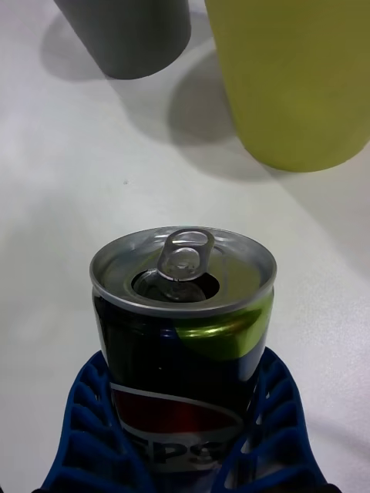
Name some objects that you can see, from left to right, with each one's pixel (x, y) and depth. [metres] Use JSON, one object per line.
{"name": "gray cup", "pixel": [127, 39], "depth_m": 0.378}
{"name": "yellow cup", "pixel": [296, 73], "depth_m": 0.203}

